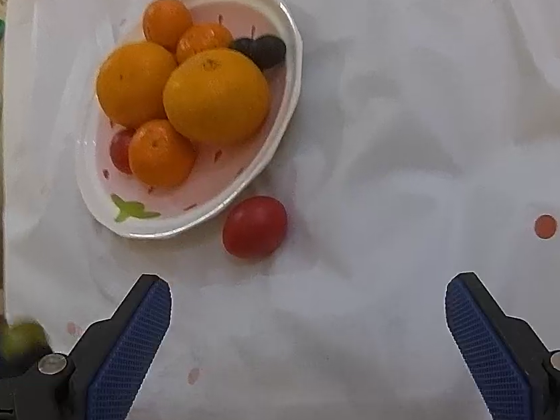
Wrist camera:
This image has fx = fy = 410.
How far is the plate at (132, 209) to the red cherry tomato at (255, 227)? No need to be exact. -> About 10 centimetres.
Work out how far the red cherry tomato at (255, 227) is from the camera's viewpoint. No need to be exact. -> 21 centimetres.
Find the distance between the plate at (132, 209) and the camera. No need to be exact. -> I'd say 26 centimetres.
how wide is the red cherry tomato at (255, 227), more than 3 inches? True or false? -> false
